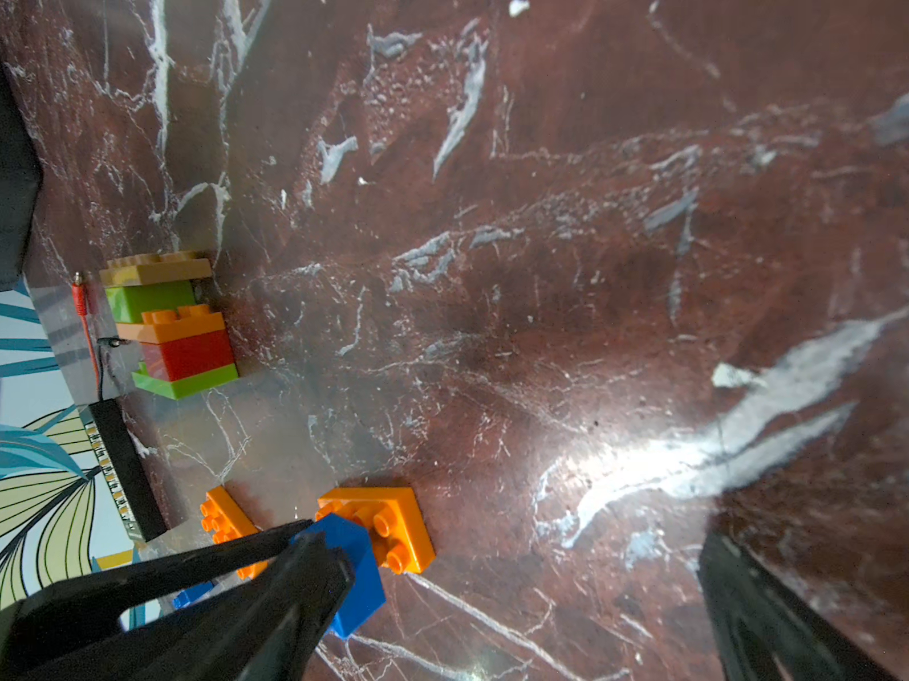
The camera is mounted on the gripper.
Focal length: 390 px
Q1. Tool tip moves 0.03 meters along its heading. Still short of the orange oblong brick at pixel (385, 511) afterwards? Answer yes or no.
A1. yes

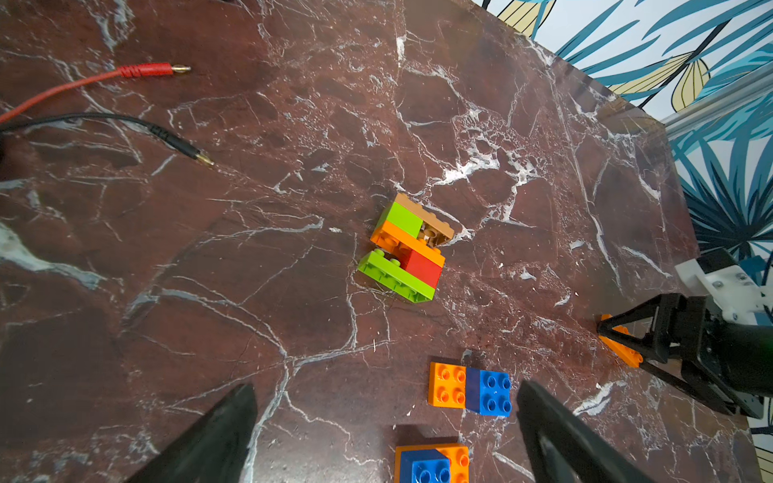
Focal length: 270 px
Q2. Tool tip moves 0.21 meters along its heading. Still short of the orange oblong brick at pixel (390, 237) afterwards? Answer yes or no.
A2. no

